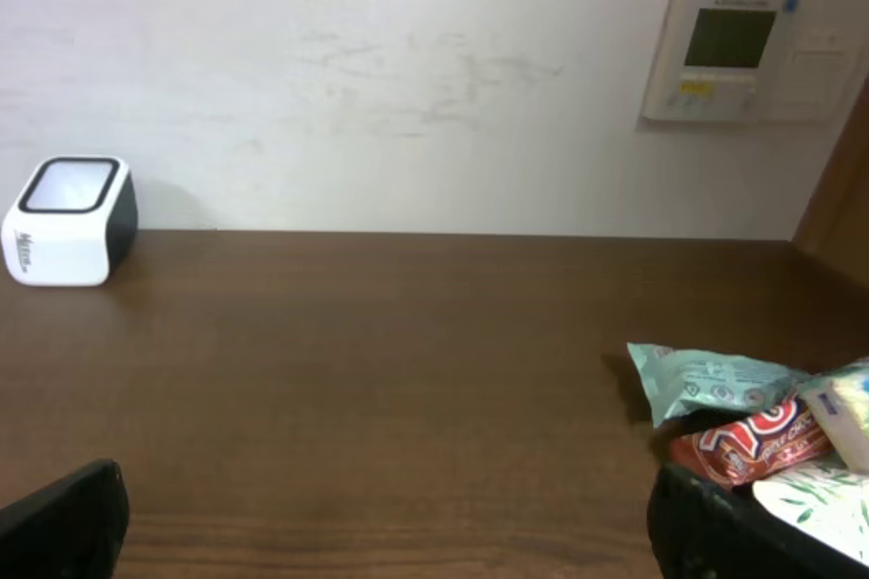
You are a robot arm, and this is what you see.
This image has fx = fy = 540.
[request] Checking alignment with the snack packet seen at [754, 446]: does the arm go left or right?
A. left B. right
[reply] B.
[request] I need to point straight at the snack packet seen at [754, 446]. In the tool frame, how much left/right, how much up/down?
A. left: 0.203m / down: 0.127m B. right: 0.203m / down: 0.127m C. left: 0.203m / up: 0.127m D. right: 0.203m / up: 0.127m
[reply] B.
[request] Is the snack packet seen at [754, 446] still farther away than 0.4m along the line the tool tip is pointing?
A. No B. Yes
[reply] A.
